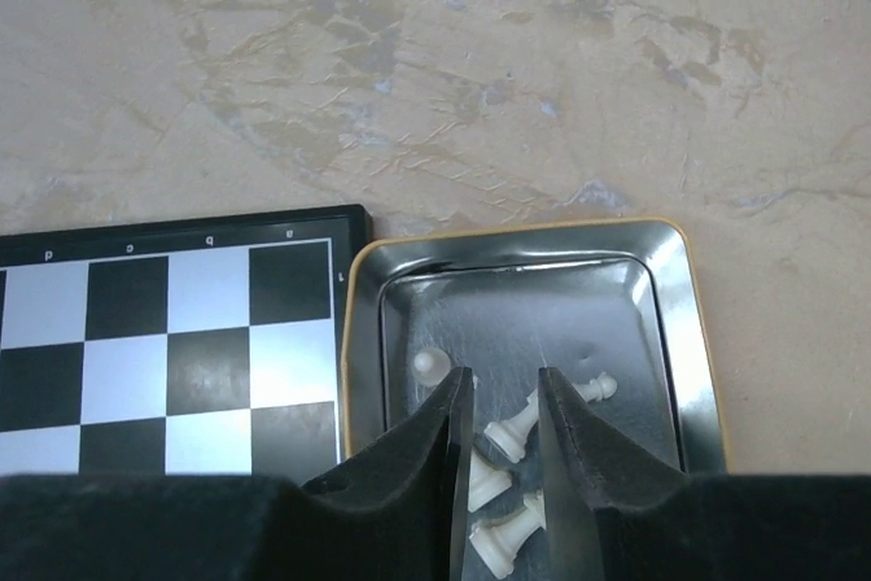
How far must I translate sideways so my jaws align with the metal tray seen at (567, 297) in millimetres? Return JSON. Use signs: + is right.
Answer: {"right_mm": 25}
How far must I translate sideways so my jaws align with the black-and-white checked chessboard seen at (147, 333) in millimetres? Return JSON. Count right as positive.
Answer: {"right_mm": -138}
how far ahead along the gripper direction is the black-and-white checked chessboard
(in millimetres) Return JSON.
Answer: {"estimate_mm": 48}
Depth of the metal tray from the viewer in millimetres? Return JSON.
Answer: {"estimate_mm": 233}
